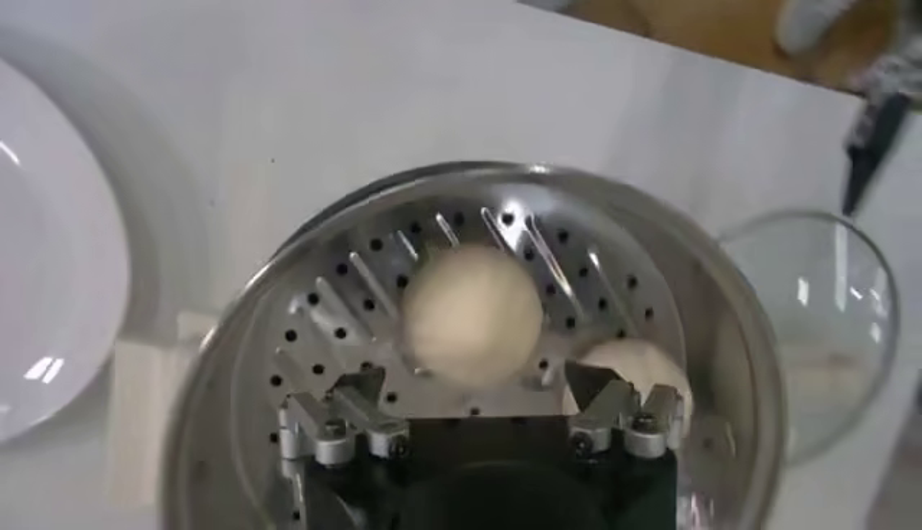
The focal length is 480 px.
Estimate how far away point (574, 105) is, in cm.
40.9
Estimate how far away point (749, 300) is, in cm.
22.4
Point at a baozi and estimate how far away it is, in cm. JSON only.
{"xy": [474, 316], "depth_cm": 22.7}
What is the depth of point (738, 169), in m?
0.448
